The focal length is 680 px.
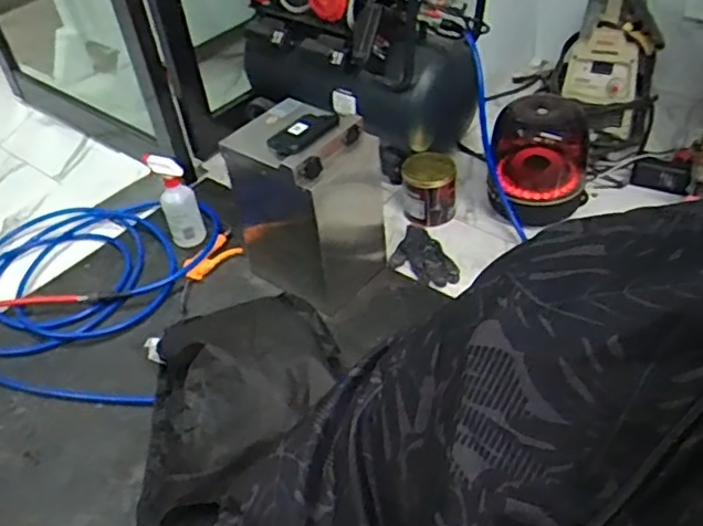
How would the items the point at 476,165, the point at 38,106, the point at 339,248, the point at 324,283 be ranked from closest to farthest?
the point at 324,283
the point at 339,248
the point at 476,165
the point at 38,106

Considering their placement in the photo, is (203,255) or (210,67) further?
(210,67)

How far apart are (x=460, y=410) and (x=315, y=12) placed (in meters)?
1.319

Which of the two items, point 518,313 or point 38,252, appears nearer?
point 518,313

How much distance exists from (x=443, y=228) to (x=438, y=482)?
3.985 feet

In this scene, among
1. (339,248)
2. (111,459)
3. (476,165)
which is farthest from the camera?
(476,165)

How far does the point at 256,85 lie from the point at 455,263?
2.298ft

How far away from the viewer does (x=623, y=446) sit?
0.217 meters

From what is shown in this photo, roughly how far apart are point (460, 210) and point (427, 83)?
281 millimetres

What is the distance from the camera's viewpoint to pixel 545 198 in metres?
1.405

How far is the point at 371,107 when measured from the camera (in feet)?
4.936

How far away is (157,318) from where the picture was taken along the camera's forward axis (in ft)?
4.369

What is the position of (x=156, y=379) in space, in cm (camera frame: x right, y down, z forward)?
(-34.7, 20.7, 120.2)

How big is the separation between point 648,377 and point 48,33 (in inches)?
90.88

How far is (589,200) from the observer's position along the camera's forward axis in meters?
1.504

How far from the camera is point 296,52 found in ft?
4.804

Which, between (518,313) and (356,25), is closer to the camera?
(518,313)

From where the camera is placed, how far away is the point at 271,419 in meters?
0.947

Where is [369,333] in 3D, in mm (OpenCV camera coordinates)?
(34, 129, 1244)

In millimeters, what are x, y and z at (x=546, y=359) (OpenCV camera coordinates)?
(65, 32, 227)

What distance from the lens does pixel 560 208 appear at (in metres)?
1.447

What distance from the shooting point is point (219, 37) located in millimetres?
2051

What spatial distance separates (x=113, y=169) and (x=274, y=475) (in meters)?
1.531
